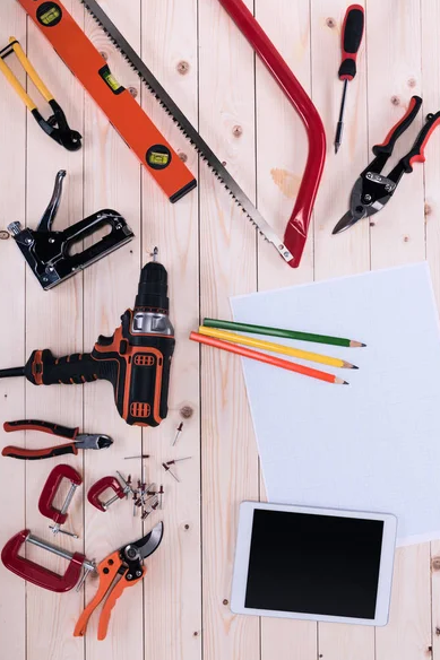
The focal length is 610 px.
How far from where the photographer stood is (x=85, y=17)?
3.86 feet

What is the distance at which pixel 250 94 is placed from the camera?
1173 millimetres

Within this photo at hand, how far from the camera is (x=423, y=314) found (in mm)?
1155

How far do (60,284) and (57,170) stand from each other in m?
0.22

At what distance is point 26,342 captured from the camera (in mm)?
1168

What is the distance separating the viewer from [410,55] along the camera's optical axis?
46.7 inches

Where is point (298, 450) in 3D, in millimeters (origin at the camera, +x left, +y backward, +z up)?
(-145, -1145, -224)

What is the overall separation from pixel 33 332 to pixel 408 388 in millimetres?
714

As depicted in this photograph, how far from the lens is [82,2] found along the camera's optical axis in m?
1.17

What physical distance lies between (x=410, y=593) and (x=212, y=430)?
18.8 inches

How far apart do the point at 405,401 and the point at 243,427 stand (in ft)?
1.00

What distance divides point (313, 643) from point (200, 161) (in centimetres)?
93

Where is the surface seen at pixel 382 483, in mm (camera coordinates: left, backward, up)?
(-302, -1138, -284)

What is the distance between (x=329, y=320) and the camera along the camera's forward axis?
3.77 ft

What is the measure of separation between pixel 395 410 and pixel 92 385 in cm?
57

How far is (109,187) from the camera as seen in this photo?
117 centimetres

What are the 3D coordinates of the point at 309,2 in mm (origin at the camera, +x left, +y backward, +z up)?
(-172, -1184, 632)

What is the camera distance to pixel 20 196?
3.85 feet
